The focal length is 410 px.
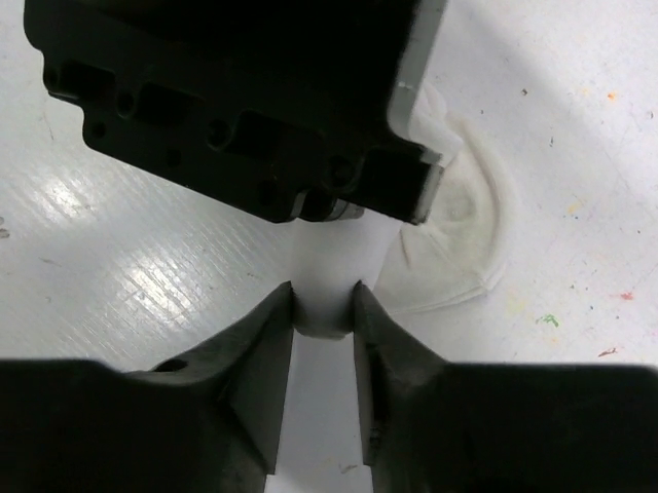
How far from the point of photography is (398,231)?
167 millimetres

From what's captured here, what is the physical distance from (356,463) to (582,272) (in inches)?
5.07

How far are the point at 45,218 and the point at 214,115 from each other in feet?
0.431

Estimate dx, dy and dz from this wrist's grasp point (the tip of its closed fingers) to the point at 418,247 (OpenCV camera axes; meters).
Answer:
(0.040, -0.017, 0.021)

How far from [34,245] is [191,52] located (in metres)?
0.136

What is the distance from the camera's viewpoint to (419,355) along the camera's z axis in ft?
0.271

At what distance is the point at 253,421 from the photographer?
0.082 meters

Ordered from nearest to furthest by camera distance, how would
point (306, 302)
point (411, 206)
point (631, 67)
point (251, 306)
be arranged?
1. point (411, 206)
2. point (306, 302)
3. point (251, 306)
4. point (631, 67)

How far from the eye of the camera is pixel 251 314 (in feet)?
0.364

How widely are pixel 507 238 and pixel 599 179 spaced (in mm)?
55

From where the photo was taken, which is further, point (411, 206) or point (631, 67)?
point (631, 67)

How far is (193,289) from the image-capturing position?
16.0cm

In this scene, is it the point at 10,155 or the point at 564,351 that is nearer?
the point at 10,155

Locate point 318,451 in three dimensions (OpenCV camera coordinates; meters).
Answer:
(-0.008, 0.083, 0.162)

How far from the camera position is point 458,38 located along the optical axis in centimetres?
17.8

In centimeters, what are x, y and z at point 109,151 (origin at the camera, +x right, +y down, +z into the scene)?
(-4.5, -1.8, 7.9)

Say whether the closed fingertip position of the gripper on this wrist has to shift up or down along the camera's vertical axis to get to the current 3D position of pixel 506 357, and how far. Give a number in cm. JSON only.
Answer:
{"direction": "down", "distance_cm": 3.1}

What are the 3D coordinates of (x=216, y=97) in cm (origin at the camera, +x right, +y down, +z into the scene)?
(-1.8, -2.2, 6.1)

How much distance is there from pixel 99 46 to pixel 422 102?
0.132 metres

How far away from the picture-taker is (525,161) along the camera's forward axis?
0.179 m

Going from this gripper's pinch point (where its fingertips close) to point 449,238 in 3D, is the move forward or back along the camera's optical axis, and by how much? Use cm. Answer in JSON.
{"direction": "forward", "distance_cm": 2.3}

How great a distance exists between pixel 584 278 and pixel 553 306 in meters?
0.020

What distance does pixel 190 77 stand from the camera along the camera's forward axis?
62 millimetres

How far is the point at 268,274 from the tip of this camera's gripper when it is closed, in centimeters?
2.7

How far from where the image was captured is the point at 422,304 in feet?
0.555

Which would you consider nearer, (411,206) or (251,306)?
(411,206)

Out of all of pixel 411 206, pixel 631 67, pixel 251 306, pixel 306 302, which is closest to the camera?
pixel 411 206
